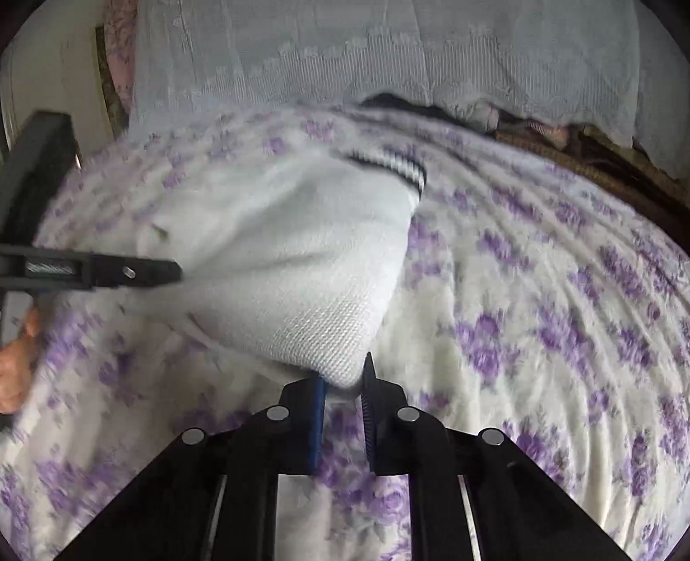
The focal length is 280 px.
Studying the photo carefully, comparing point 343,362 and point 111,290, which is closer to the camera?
point 343,362

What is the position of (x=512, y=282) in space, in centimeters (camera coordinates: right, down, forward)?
(12.1, 0.0, 17.4)

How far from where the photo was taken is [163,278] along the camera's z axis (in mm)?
146

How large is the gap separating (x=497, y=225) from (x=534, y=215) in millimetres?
65

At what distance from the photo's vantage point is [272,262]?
13.9cm

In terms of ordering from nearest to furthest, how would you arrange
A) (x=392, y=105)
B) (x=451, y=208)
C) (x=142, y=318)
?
(x=142, y=318)
(x=451, y=208)
(x=392, y=105)

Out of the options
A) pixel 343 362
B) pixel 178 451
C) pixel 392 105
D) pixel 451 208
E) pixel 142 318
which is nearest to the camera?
pixel 178 451

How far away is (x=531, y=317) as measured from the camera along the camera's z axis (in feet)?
0.484

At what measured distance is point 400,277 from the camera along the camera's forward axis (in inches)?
6.78

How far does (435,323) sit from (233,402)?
0.371 ft

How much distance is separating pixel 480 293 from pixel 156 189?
0.380m

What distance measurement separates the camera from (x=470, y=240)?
21.0 centimetres

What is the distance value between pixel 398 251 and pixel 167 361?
14.9 cm

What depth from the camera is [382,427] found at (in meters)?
0.073

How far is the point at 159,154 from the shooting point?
0.445 metres

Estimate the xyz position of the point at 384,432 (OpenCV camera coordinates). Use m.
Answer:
(0.012, 0.044, 0.072)

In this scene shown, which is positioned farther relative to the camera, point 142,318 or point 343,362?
point 142,318

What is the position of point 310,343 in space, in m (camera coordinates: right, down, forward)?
(-0.014, 0.025, 0.108)

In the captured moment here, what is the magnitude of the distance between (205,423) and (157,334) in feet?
0.241

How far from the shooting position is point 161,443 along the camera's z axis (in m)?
0.096

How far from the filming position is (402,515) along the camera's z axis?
7.8cm

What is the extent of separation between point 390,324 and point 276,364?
64 mm

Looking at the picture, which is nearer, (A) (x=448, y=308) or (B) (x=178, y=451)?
(B) (x=178, y=451)
